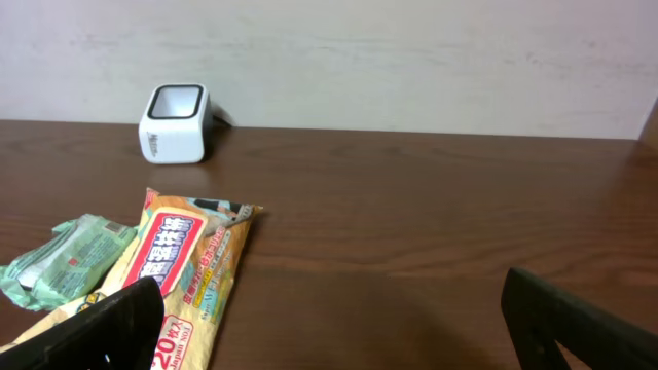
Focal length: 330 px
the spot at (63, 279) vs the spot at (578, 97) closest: spot at (63, 279)
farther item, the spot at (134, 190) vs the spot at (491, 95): spot at (491, 95)
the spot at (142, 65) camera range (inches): 22.1
